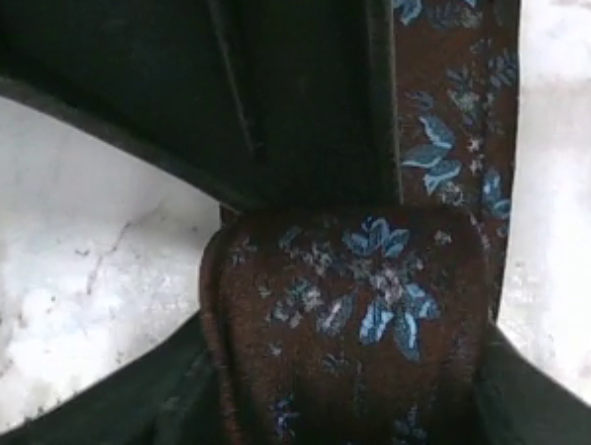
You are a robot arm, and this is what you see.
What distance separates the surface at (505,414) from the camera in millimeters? 86
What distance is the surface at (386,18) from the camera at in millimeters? 107
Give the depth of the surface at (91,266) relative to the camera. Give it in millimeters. 158
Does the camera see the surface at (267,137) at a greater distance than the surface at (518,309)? No.
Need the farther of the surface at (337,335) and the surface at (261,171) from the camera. surface at (261,171)
